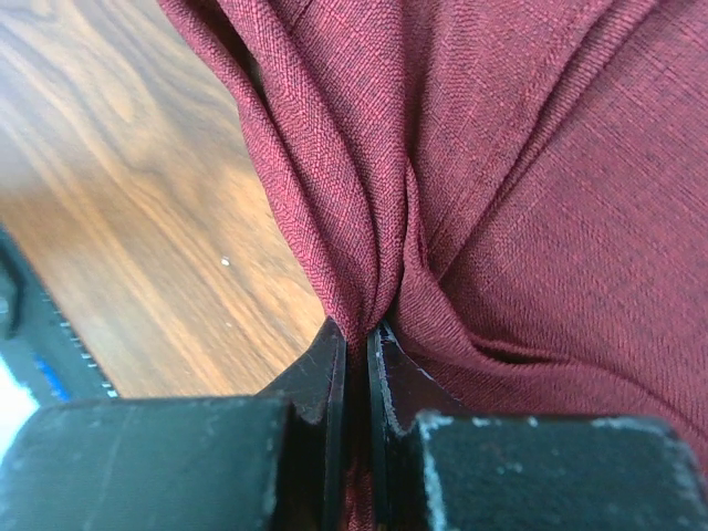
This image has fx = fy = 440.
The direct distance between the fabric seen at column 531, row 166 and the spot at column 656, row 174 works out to 2.8 centimeters.
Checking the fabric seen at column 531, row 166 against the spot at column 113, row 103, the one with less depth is the fabric seen at column 531, row 166.
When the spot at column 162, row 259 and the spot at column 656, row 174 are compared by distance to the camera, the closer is the spot at column 656, row 174.
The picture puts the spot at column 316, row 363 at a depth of 9.9 centimeters.
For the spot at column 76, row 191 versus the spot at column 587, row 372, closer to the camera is the spot at column 587, row 372.
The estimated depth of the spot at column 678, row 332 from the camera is 10.4 centimeters.
